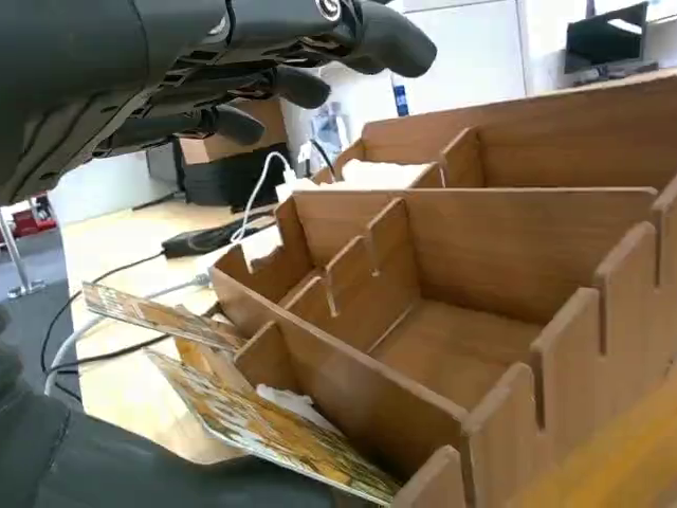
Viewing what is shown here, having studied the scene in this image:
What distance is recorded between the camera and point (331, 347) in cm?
14.8

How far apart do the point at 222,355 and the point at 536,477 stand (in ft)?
0.39

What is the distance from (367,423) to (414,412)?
0.101 feet

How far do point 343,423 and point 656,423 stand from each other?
0.314 feet

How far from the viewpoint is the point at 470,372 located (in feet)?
0.56

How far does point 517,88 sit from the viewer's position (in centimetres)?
56.1

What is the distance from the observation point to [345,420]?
15.7 cm

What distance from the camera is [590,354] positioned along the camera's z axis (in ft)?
0.38

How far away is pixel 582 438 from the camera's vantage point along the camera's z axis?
0.401 ft

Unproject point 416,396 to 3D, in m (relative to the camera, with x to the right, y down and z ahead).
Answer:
(0.019, 0.035, 0.114)

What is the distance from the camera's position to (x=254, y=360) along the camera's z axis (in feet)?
0.58

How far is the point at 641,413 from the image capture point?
13.6 cm

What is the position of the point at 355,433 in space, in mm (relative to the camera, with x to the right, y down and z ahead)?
(6, 60, 153)

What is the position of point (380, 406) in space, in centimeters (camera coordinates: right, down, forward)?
(1.2, 4.4, 13.3)

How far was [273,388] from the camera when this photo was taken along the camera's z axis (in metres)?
0.18
